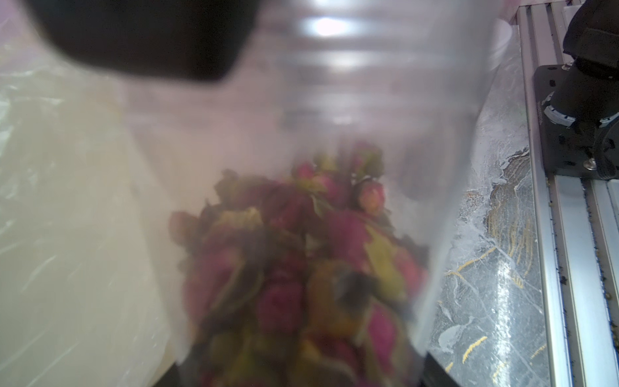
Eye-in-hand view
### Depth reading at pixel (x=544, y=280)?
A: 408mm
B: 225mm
B

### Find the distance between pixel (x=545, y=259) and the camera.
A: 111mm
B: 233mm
B

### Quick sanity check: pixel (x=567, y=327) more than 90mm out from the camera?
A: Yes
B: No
A

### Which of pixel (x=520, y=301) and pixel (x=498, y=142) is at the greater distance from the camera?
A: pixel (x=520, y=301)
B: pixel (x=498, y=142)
B

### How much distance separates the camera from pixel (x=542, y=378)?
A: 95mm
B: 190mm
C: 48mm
B

